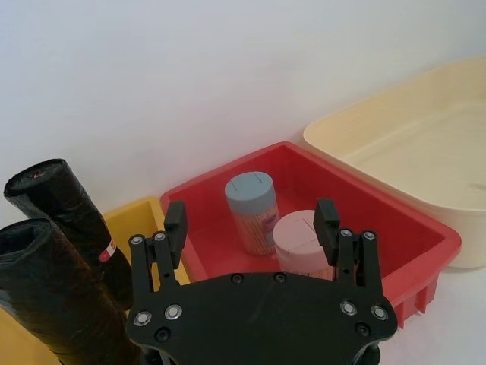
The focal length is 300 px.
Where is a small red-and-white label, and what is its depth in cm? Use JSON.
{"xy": [107, 254], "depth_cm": 26.8}
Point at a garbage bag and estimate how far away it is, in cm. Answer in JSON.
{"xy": [51, 292], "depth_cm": 16.3}
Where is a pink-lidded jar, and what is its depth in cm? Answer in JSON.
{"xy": [301, 255], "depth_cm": 21.6}
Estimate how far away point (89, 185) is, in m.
0.322
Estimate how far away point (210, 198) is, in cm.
38.4
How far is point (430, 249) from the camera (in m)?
0.236
